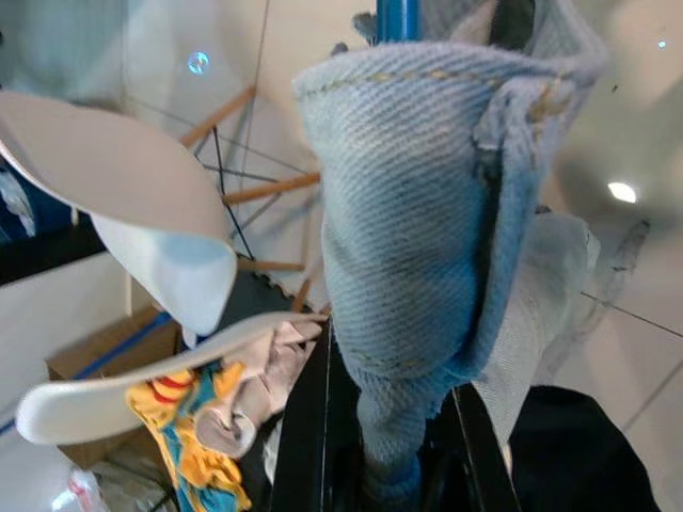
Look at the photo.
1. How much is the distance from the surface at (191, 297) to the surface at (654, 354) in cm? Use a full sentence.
The estimated distance from the surface at (654, 354) to the surface at (191, 297) is 91.6 cm.
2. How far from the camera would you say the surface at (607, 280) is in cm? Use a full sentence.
The distance between the lens and the surface at (607, 280) is 84.0 cm.
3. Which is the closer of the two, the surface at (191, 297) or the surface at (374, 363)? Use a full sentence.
Looking at the surface at (191, 297) and the surface at (374, 363), what sits nearer the lens is the surface at (374, 363).
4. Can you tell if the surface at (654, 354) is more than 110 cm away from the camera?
Nope.
